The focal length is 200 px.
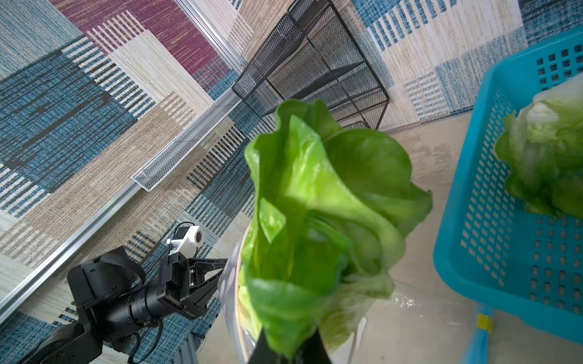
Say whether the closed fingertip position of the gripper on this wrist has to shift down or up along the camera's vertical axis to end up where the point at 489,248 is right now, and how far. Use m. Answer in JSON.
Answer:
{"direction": "down", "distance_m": 0.020}

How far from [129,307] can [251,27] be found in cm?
68.8

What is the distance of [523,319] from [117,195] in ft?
2.390

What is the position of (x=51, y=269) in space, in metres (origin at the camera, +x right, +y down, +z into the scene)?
(-0.533, 0.188, 0.460)

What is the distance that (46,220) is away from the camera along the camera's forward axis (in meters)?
0.478

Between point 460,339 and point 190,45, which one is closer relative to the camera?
point 460,339

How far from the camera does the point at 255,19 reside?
58.4cm

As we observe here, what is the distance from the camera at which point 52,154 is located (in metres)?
0.489

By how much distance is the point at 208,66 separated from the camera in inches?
27.58

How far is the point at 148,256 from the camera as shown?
1.923 ft

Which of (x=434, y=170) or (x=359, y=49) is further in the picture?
(x=359, y=49)

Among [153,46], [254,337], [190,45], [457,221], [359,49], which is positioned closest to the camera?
[254,337]

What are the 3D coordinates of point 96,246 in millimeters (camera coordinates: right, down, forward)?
(-495, 160, 527)

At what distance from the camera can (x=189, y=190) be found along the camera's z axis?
2.134 ft

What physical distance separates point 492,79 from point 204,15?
0.775 m

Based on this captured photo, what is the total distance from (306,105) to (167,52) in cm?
73.5

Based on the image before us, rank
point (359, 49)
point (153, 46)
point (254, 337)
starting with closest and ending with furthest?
1. point (254, 337)
2. point (359, 49)
3. point (153, 46)

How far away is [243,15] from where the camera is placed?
59.4 centimetres

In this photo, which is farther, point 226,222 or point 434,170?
point 226,222

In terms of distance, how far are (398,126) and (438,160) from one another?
0.199m

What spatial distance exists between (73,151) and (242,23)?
1.824ft

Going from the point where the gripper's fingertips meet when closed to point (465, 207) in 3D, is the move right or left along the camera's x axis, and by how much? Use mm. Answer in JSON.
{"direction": "right", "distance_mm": 193}

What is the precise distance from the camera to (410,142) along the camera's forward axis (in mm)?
507

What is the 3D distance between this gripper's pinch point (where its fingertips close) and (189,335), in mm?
731

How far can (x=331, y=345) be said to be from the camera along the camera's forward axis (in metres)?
0.096

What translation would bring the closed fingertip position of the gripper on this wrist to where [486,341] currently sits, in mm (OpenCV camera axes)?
(210, 110, 122)

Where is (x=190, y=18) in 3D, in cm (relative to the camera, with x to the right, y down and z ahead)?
(-32.2, -50.0, 67.4)
